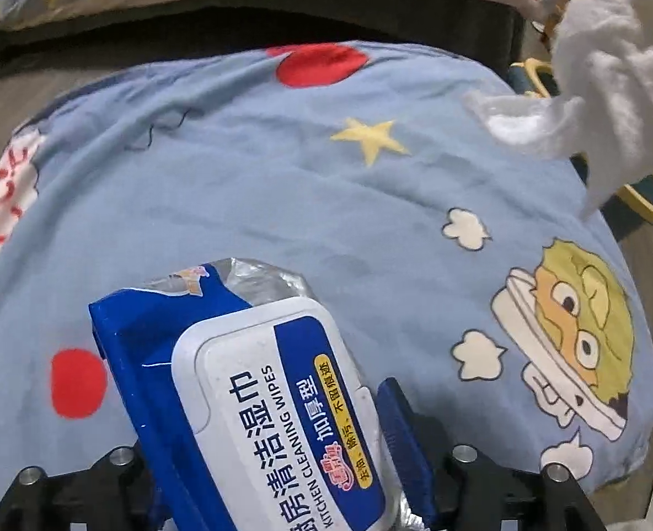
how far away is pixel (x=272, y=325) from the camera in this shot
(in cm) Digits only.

9.9

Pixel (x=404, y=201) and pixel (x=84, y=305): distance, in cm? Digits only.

19.3

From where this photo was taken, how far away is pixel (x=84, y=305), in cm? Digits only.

14.5

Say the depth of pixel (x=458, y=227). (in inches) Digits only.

7.9

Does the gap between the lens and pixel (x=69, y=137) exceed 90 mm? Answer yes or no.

Yes.

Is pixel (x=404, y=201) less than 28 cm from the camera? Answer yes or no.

Yes.

